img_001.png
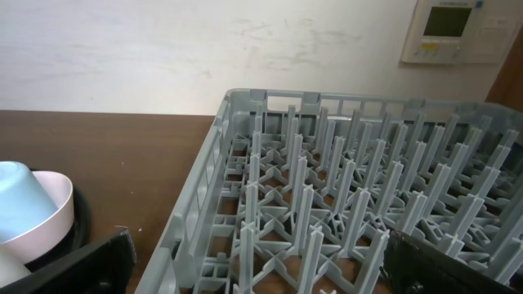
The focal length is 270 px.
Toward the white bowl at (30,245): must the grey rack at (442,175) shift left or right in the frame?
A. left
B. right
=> A
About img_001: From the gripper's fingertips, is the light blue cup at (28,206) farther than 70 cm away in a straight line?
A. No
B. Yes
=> A
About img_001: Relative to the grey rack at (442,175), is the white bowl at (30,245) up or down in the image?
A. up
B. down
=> B
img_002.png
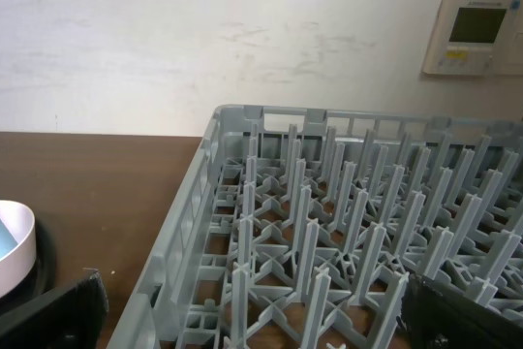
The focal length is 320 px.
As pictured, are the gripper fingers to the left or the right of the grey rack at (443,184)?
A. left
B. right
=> A
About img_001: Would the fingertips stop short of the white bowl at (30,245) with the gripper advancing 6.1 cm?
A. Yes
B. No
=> A
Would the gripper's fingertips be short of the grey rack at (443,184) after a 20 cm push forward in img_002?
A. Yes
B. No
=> A
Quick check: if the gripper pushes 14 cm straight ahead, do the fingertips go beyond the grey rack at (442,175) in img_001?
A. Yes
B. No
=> B
